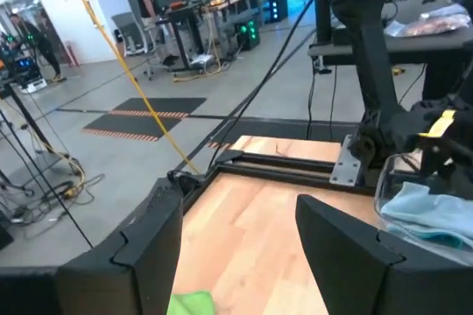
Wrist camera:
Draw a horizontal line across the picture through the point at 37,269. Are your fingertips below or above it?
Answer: above
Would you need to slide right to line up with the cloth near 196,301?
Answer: nope
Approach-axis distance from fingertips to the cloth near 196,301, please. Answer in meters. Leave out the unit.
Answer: 0.253
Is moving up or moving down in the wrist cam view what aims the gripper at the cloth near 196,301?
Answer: down
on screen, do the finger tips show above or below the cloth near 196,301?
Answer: above
